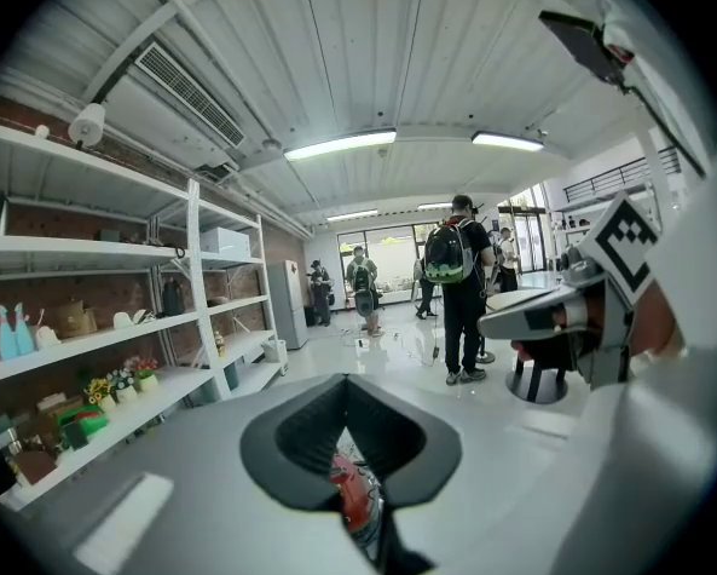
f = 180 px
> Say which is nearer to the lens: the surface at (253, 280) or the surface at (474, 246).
the surface at (474, 246)
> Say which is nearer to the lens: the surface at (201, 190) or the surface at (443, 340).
the surface at (201, 190)
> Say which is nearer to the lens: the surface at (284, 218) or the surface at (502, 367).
the surface at (502, 367)
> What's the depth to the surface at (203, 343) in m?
0.96m
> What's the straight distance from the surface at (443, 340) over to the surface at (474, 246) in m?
1.72m
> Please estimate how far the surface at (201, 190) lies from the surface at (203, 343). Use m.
1.92m
